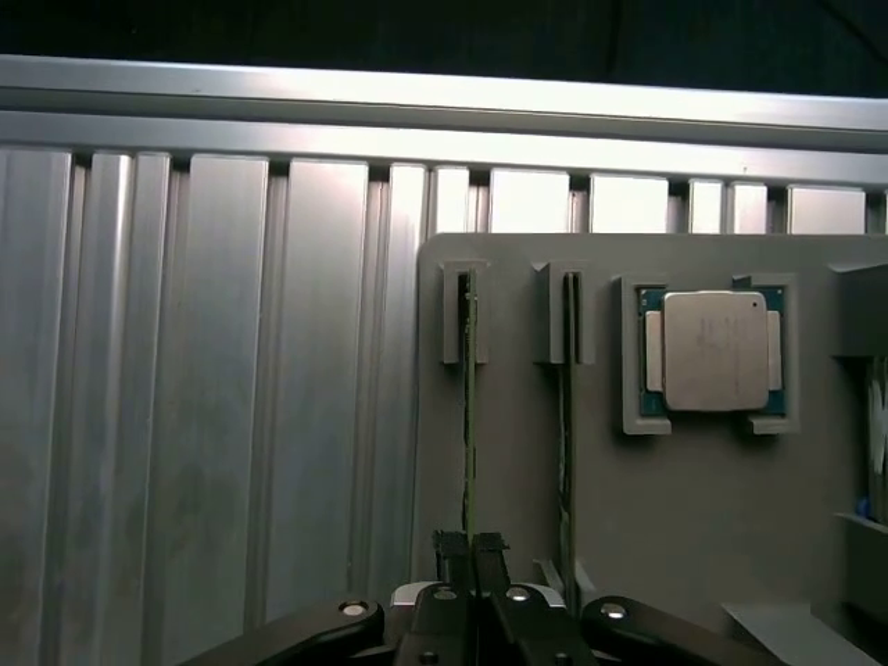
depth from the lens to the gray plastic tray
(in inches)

8.1 in

